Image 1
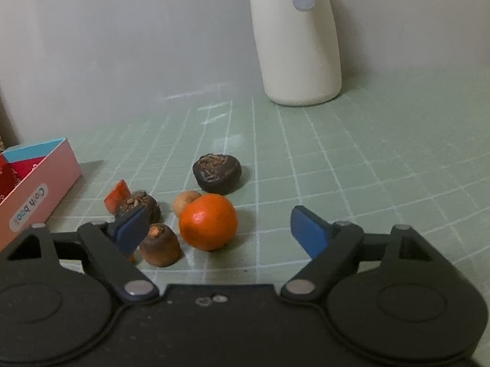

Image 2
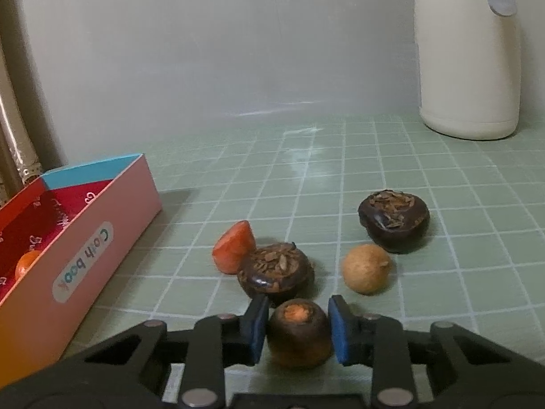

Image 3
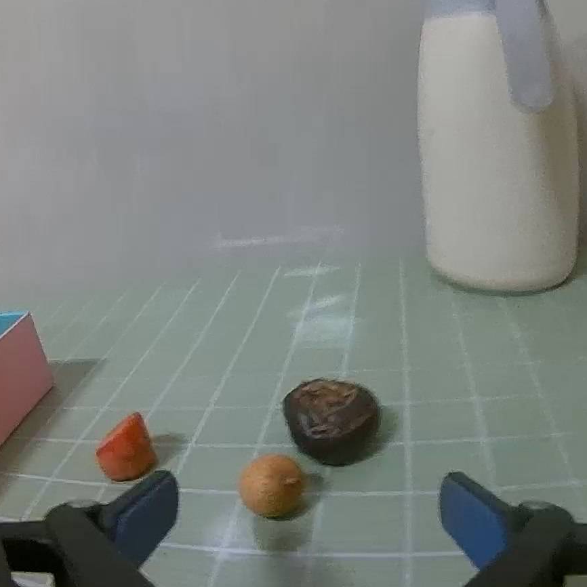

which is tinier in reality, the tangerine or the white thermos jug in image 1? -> The tangerine.
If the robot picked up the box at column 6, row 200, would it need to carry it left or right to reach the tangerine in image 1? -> Right.
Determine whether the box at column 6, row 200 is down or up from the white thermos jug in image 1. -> Down.
